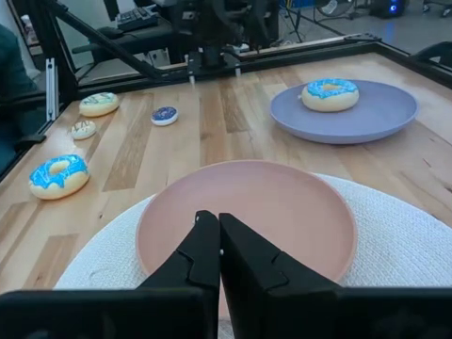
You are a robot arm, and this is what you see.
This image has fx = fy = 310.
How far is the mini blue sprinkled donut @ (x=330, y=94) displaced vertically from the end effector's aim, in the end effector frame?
up: 6 mm
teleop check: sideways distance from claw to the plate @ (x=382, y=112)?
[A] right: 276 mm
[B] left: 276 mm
A
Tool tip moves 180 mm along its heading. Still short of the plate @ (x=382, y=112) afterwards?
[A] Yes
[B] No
A
